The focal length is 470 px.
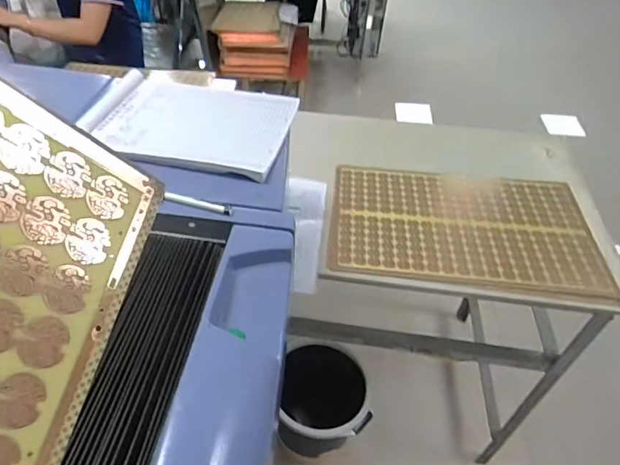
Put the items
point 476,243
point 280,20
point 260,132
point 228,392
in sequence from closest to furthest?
point 228,392, point 260,132, point 476,243, point 280,20

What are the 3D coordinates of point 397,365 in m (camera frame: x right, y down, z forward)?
(0.280, 0.433, 1.537)

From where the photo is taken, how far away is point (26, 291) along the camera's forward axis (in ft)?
0.646

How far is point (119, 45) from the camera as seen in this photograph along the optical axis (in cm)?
165.9

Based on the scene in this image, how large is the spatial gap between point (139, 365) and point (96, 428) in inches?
2.54

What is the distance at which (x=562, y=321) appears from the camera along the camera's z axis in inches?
37.91

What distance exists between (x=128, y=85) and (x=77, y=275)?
647 mm

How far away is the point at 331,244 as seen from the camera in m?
0.859

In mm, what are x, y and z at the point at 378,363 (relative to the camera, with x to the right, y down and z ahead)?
(223, 437, 1573)

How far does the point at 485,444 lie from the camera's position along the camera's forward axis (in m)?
1.284

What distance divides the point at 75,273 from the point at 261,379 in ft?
0.898

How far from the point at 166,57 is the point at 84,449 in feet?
7.004

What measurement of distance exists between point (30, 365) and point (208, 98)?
653 mm

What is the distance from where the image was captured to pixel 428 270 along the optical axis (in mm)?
824

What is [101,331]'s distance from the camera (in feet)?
0.723

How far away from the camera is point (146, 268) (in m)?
0.501

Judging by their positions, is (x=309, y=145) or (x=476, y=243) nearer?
(x=476, y=243)

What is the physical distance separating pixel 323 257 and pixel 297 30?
1774 millimetres

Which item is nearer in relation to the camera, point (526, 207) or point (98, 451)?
point (98, 451)

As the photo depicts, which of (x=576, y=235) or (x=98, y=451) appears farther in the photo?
(x=576, y=235)

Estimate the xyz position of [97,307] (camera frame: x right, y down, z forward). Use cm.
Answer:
(-10.5, 3.7, 22.1)

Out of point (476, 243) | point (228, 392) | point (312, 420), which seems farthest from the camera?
point (312, 420)

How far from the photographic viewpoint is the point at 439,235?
34.97 inches
